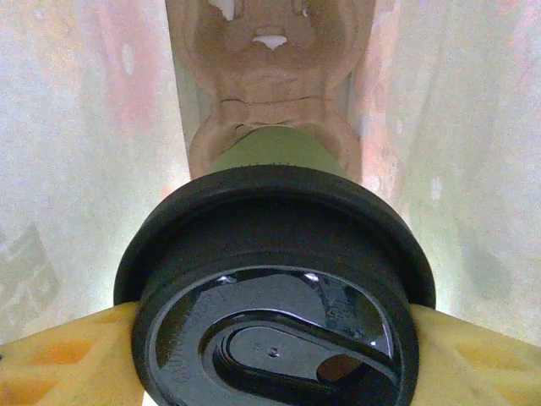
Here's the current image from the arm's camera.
The spot at 448,194 lies at roughly 0.254 meters from the camera.
In the depth comparison of the spot at 45,320 and the spot at 143,327, the closer one is the spot at 143,327.
Depth-wise, of the spot at 259,381 and the spot at 503,272, the nearer is the spot at 259,381.
The z-distance from the camera to the spot at 287,326 is 0.087 meters.
The distance separating the spot at 143,327 and the spot at 226,383 is roughly 0.032 meters.
